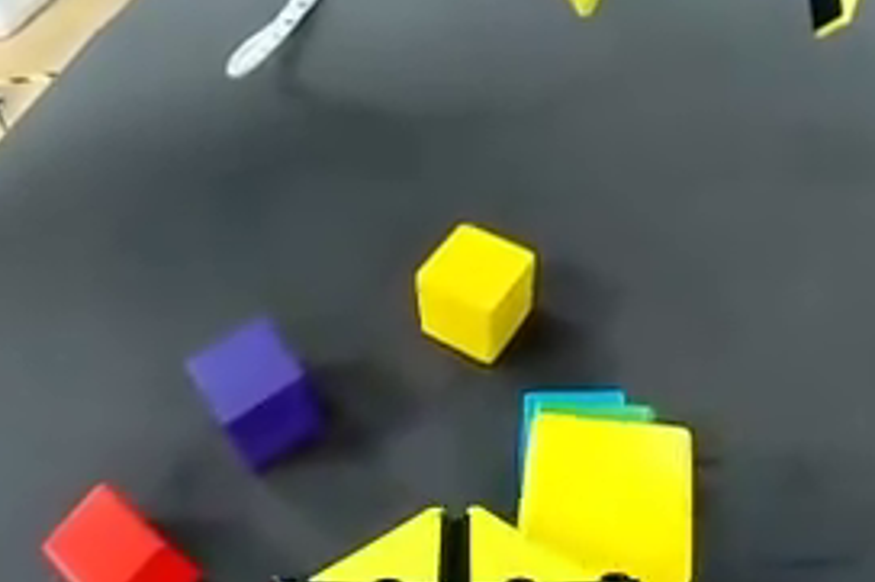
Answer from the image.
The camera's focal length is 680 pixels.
* **true length of the blue cube at 249,374:** 4.2 centimeters.
